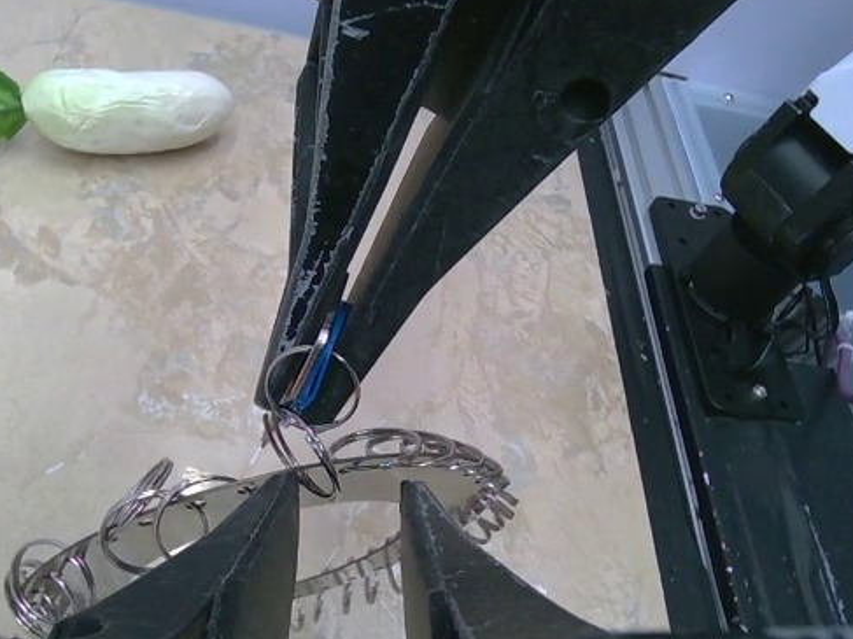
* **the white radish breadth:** 2 inches
